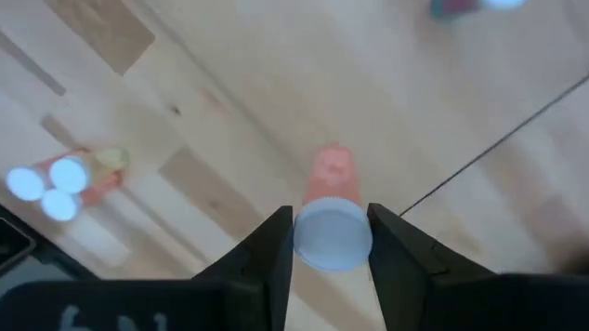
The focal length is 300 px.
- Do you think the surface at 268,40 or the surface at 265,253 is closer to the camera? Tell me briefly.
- Should be the surface at 265,253.
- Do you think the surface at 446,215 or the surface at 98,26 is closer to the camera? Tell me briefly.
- Should be the surface at 98,26.
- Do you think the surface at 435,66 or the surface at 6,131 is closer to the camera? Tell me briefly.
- Should be the surface at 435,66.
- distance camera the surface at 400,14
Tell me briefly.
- Somewhere near 8.3 inches.
